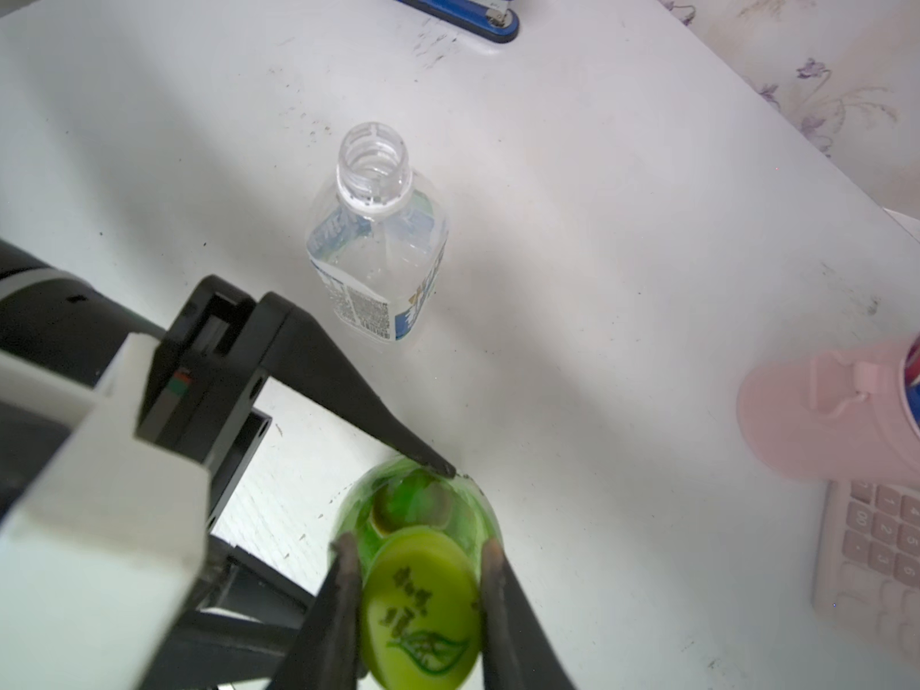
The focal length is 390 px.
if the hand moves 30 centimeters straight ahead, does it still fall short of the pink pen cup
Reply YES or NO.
NO
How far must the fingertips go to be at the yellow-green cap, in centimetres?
approximately 1.2 centimeters
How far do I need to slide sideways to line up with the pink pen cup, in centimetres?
right: 28.7 centimeters
